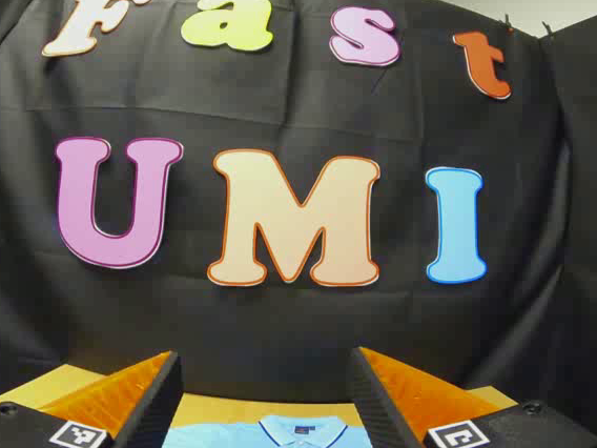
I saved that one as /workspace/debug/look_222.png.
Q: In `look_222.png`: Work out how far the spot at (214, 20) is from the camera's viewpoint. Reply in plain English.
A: Its depth is about 703 mm.
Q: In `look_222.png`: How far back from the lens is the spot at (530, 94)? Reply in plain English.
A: 713 mm from the camera.
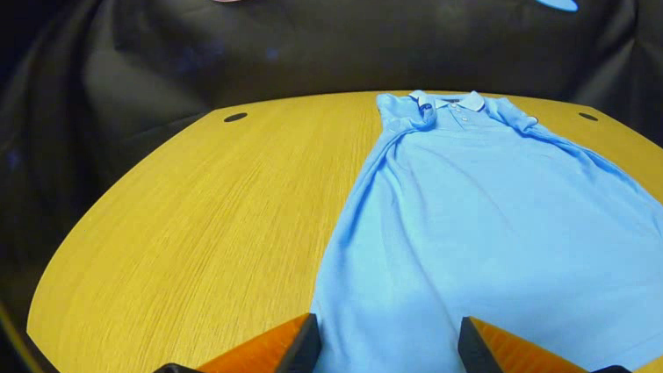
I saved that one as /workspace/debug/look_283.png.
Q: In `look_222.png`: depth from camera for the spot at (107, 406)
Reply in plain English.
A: That's 85 mm.
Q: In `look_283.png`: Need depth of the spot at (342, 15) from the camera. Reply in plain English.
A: 519 mm, roughly.
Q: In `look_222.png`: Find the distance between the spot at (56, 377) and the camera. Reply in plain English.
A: That's 539 mm.
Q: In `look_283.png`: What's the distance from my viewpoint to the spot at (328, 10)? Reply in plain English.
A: It's about 511 mm away.
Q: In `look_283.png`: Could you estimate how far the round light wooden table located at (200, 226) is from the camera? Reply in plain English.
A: That's 251 mm.
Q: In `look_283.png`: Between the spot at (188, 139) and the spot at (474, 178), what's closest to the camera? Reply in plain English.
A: The spot at (474, 178) is closest.
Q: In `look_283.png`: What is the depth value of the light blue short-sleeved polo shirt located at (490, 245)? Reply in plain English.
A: Estimated at 178 mm.
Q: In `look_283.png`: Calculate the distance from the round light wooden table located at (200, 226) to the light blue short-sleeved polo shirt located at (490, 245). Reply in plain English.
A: Roughly 256 mm.
